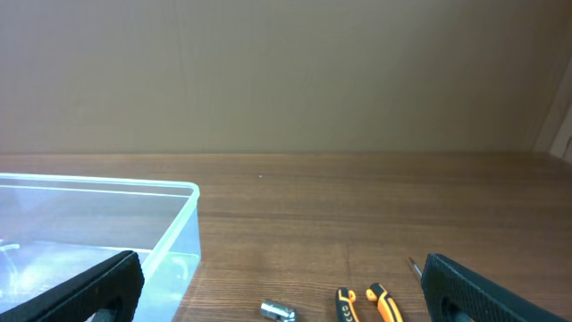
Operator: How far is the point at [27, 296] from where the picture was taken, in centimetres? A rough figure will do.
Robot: 31 cm
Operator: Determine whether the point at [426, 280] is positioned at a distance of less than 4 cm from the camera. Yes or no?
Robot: no
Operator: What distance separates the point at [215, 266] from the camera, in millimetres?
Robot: 342 mm
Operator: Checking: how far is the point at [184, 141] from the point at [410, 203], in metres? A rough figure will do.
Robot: 0.47 m
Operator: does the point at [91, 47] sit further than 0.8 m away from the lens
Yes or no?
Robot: no
